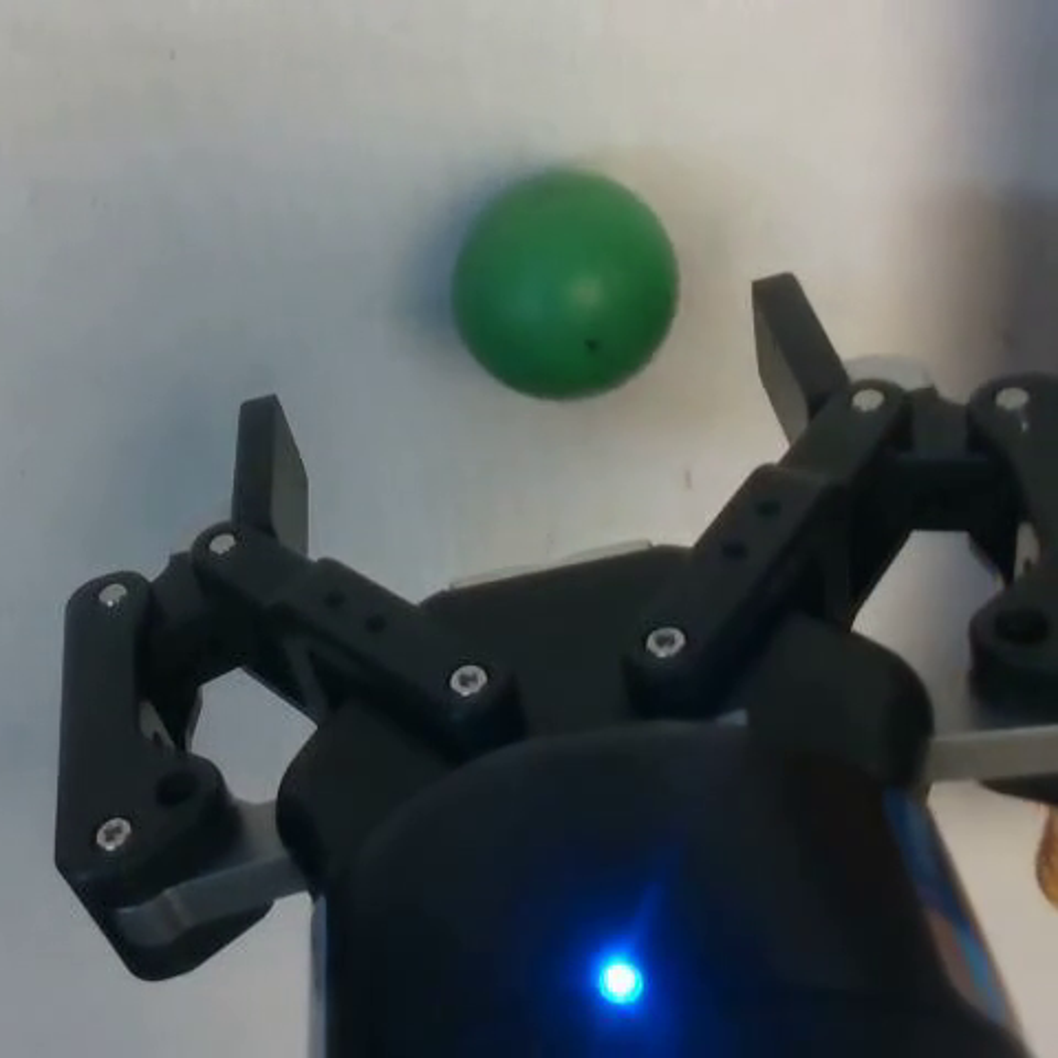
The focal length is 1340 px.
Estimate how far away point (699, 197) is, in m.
0.274
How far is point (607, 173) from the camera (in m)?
0.272
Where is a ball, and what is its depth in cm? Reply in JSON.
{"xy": [563, 283], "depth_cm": 24.5}
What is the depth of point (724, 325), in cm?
29.3
